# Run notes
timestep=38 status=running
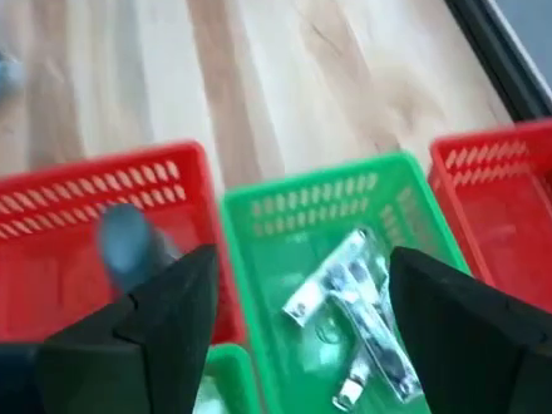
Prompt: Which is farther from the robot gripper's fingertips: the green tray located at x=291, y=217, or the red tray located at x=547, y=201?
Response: The red tray

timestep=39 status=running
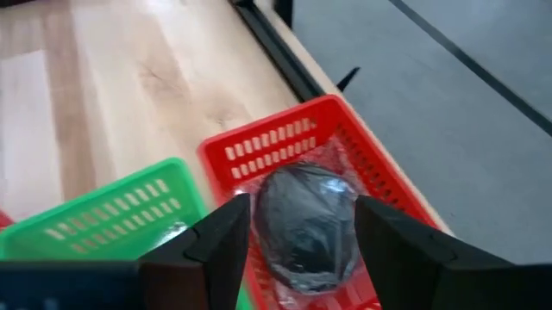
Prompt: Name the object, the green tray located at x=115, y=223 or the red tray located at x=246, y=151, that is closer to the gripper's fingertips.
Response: The red tray

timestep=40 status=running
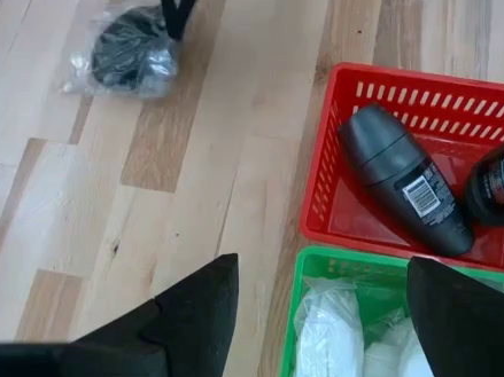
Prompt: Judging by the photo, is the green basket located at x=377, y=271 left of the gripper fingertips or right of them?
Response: Right

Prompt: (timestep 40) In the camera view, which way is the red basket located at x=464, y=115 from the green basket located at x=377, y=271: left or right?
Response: Right

